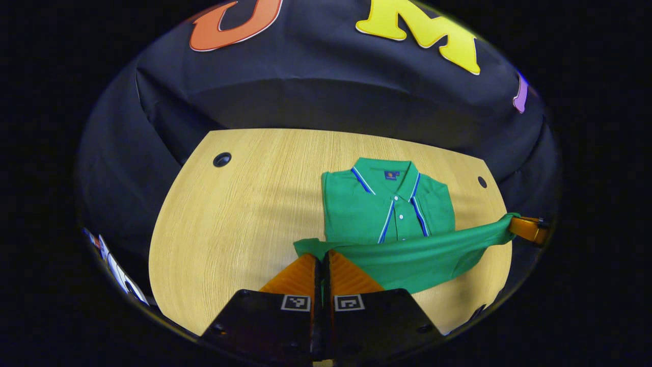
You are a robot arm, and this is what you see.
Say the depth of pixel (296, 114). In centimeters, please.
41.8 cm
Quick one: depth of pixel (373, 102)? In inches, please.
14.2 in
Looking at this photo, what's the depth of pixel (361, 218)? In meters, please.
0.315 m
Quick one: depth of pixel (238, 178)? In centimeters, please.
35.6 cm
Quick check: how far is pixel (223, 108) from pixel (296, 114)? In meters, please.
0.232 m
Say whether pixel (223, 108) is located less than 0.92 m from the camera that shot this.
yep
